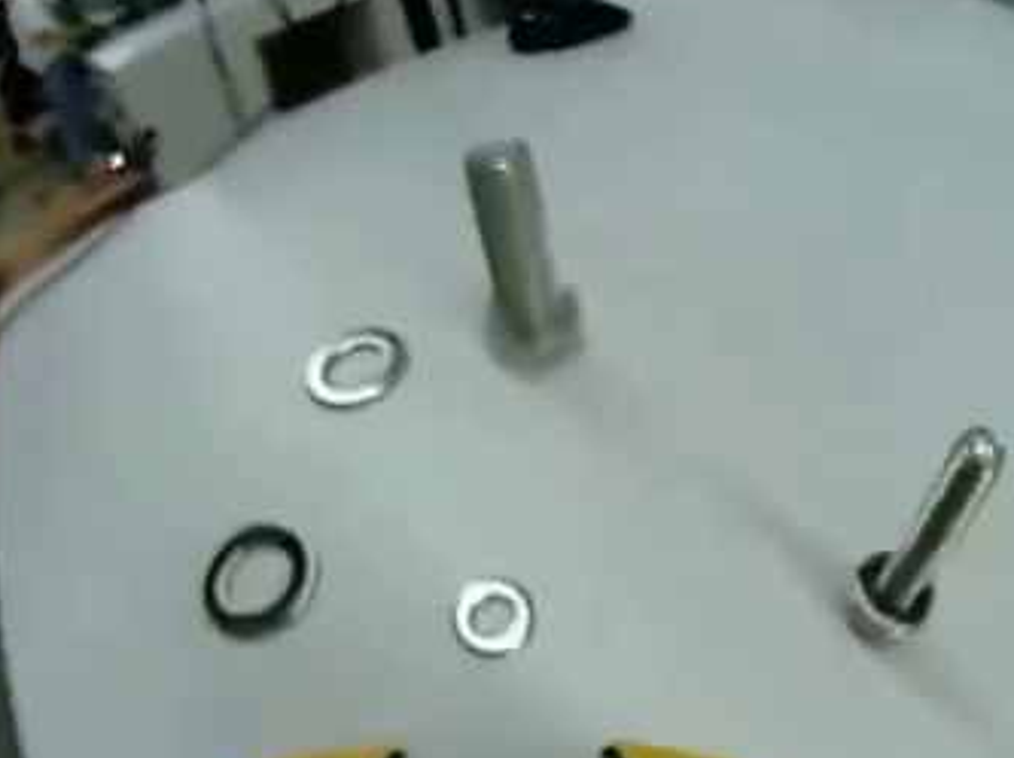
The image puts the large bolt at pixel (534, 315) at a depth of 18.7 centimetres.
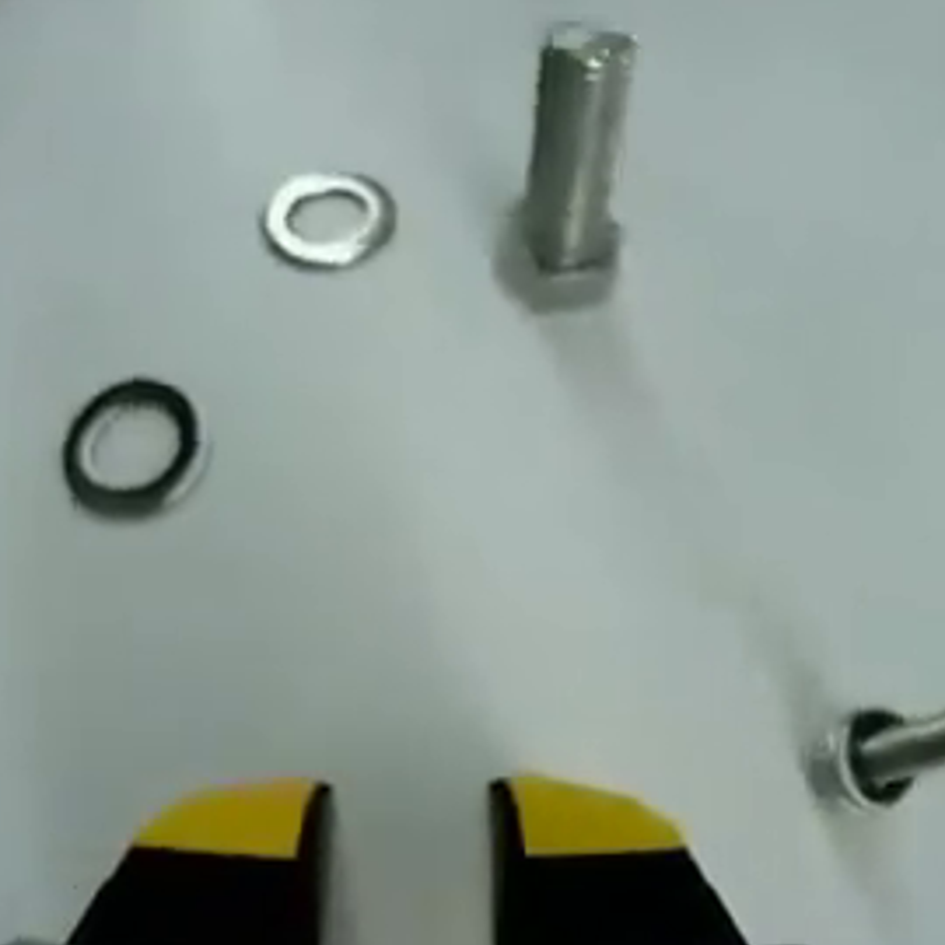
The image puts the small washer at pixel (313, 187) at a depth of 20.3 centimetres.
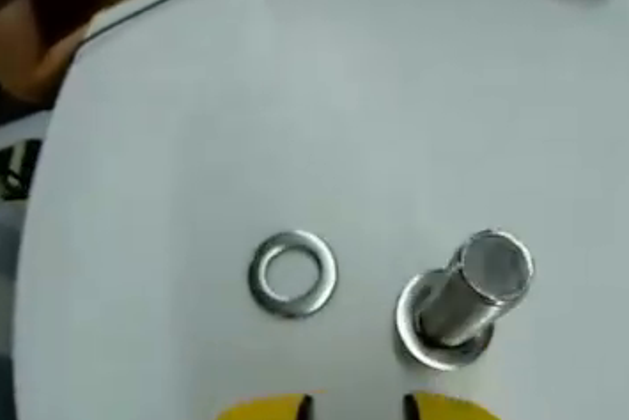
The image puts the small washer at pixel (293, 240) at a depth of 15.6 centimetres.
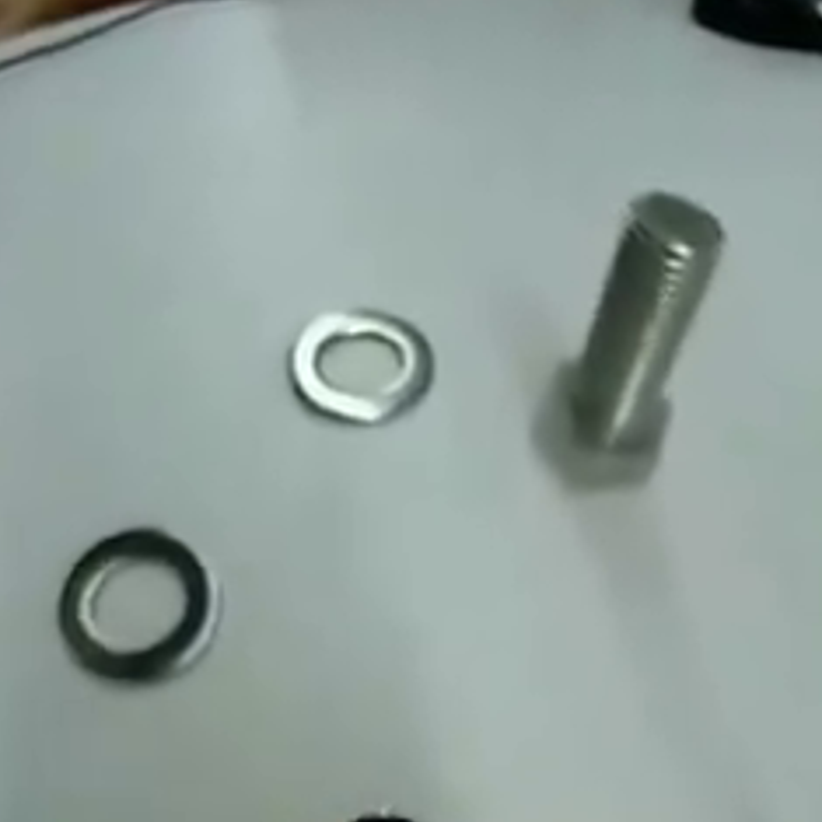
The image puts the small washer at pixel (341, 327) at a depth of 19.4 centimetres.
